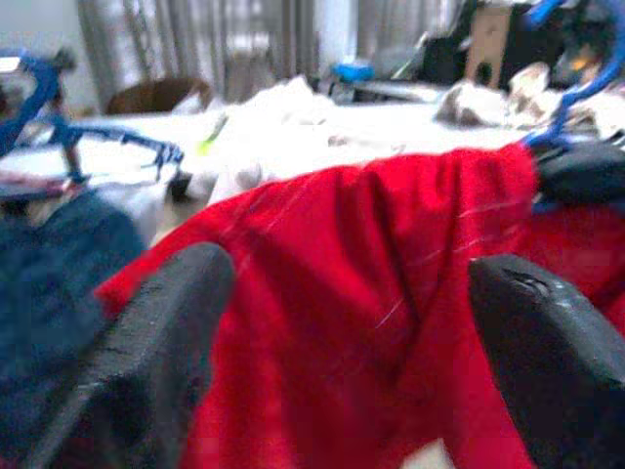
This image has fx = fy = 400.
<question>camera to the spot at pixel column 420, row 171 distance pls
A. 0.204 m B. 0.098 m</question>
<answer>A. 0.204 m</answer>
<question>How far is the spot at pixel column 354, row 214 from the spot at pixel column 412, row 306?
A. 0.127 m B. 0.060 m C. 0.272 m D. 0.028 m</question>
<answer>B. 0.060 m</answer>
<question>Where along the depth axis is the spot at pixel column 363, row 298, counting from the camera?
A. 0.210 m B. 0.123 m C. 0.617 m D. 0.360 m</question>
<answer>A. 0.210 m</answer>
